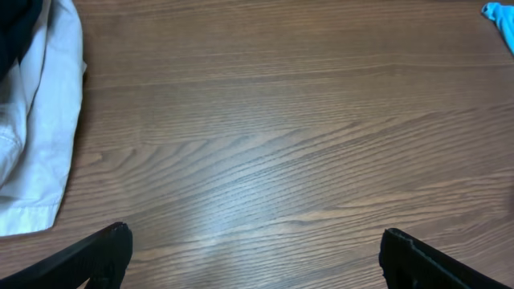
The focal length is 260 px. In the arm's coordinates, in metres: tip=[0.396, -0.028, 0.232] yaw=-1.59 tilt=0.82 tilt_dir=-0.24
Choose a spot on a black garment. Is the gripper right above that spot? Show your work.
Black garment: at (13, 29)
Spot straight below the gripper: (212, 236)
Error right in the image ≈ -0.198 m
Error up in the image ≈ 0.177 m
Image right, in the arm's axes = (cos(yaw), sin(yaw)) = (cos(-1.59), sin(-1.59)) = (-0.019, -1.000)
Image up, in the arm's axes = (-sin(yaw), cos(yaw)) = (1.000, -0.019)
Move = error right × image right + error up × image up = -0.198 × (-0.019, -1.000) + 0.177 × (1.000, -0.019) = (0.181, 0.195) m
Goal = tip + move = (0.396, -0.028) + (0.181, 0.195) = (0.577, 0.167) m
Distance to move = √(0.181² + 0.195²) = 0.266 m
Lined up (within 0.02 m)? 0.266 ≥ 0.02, so no
